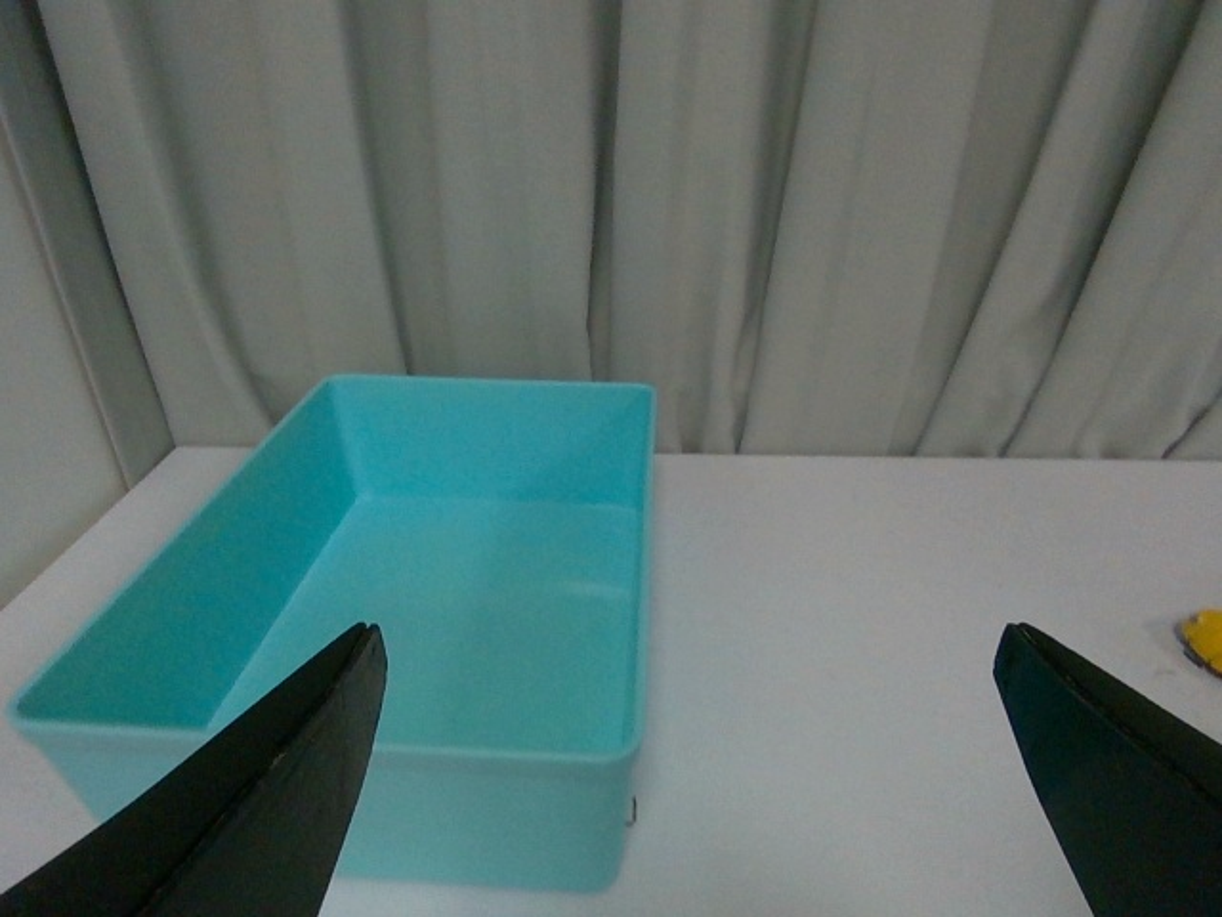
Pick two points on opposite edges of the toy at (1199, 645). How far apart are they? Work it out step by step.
True size ≈ 3.3 cm
Edge pixels: (1199, 610), (1199, 665)
Apparent size = 665 − 610 = 55 px
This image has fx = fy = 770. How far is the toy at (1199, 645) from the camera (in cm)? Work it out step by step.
Depth = focal length × true size ÷ apparent size = 770 × 3.3 ÷ 55 = 46.2 cm
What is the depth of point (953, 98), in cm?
50.3
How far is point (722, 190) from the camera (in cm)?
53.6
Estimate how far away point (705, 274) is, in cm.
57.7
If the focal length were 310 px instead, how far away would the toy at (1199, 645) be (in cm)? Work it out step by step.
Depth = focal length × true size ÷ apparent size = 310 × 3.3 ÷ 55 = 18.6 cm
